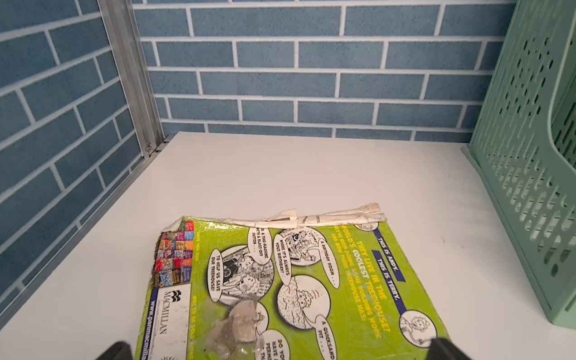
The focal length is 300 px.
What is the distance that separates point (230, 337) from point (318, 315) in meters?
0.058

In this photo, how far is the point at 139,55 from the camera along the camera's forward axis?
0.455 meters

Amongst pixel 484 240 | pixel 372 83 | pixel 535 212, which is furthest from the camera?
pixel 372 83

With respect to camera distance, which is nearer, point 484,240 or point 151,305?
point 151,305

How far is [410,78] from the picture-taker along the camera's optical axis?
0.435 meters

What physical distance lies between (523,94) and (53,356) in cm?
45.3

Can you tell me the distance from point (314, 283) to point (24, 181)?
323 millimetres

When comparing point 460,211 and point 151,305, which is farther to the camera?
point 460,211

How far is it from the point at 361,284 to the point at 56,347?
225 mm

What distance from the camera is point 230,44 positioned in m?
0.444

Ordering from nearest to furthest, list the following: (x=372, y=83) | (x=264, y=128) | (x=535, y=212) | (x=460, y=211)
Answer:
(x=535, y=212)
(x=460, y=211)
(x=372, y=83)
(x=264, y=128)

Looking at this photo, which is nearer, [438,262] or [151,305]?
[151,305]

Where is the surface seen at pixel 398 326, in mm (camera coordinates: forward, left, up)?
(201, -71, -88)

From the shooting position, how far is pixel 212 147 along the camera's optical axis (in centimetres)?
45.5

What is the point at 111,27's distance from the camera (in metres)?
0.420

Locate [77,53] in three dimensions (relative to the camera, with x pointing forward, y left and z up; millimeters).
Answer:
(377, 268, 151)

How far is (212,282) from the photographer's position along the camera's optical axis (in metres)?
0.217

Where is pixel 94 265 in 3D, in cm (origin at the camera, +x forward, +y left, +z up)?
(28.0, 18.1, -7.3)

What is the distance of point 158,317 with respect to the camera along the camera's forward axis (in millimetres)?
197

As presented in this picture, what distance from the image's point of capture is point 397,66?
0.430 meters

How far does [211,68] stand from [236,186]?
0.663ft

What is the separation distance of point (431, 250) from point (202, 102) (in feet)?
1.285

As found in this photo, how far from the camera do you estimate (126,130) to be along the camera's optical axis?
0.478m
